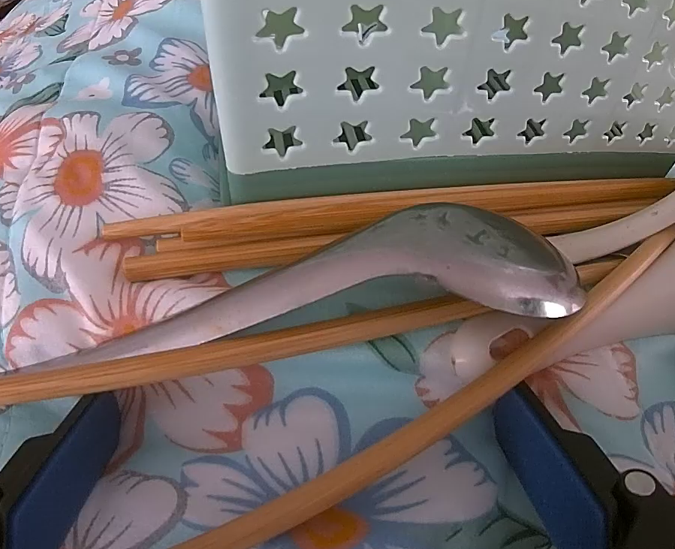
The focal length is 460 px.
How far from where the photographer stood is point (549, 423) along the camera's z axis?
0.279ft

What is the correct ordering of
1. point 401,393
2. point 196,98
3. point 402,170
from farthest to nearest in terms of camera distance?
point 196,98, point 402,170, point 401,393

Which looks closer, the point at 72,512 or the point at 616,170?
the point at 72,512

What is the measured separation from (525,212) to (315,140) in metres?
0.066

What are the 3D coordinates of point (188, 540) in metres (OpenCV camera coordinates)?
(-0.029, 0.053, 0.077)

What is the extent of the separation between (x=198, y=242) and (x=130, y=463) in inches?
2.27

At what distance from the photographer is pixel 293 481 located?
92 millimetres

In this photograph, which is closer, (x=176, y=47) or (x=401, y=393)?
(x=401, y=393)

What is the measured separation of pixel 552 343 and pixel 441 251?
41 mm

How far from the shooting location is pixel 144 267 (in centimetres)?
10.9

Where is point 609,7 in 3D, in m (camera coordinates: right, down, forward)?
(0.075, -0.071, 0.093)

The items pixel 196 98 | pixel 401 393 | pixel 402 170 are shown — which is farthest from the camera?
pixel 196 98

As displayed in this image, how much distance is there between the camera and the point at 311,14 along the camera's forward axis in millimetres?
84

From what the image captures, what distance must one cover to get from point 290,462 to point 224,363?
0.086 ft

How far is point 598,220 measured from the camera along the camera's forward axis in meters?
0.134

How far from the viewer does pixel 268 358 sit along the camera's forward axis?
98 millimetres

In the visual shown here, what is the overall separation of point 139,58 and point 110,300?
0.117 m

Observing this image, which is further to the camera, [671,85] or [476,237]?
[671,85]

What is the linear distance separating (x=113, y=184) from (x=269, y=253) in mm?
58

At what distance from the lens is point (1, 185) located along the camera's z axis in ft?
0.414

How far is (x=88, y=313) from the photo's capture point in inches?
4.10

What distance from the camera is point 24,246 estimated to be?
4.41 inches

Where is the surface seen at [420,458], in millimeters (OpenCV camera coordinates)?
(19, 40, 95)
